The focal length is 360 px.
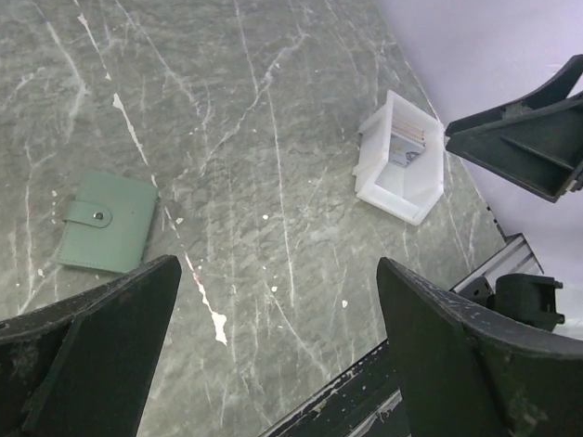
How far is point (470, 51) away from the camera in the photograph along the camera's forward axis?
72.5 cm

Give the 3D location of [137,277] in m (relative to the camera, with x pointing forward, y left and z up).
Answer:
(0.119, 0.051, -0.020)

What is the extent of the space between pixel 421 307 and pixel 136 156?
0.40 m

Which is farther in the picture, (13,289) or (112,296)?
(13,289)

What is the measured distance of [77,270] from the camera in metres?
0.36

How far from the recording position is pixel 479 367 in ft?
0.25

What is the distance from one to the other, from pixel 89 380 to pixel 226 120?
1.486 ft

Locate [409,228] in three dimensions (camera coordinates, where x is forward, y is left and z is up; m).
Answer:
(0.608, -0.198, -0.017)

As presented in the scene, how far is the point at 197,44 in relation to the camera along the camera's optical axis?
523 millimetres

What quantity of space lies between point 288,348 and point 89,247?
24.8cm

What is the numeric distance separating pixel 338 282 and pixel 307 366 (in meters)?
0.12

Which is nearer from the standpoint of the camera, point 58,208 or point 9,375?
point 9,375

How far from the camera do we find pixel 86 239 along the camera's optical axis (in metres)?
0.36

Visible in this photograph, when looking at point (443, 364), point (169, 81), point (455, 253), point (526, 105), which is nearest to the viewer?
point (443, 364)

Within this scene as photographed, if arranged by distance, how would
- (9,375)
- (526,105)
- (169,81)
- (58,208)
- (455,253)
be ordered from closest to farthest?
(9,375)
(526,105)
(58,208)
(169,81)
(455,253)

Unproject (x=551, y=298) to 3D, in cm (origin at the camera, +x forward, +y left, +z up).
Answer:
(46.4, -33.6, -10.3)

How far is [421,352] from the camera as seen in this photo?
4.34 inches

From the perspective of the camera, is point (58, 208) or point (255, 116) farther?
point (255, 116)

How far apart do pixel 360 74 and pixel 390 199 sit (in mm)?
276

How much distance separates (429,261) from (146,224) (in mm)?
445

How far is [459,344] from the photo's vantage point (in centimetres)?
8.6

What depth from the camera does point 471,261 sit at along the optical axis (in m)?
0.66

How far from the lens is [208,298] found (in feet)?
1.35
